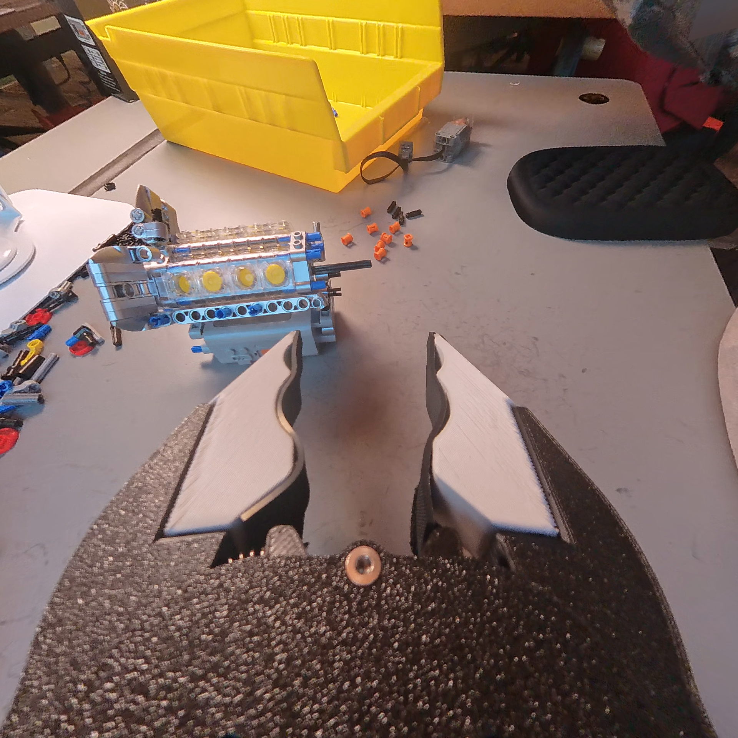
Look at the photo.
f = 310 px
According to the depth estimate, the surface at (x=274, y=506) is 66 mm from the camera.
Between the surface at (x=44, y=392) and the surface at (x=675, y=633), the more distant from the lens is the surface at (x=44, y=392).
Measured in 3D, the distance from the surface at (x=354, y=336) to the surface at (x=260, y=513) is 163 mm.
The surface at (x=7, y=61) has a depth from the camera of 1240 mm.
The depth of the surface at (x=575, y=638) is 44 mm.
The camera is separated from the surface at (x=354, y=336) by 218 mm.
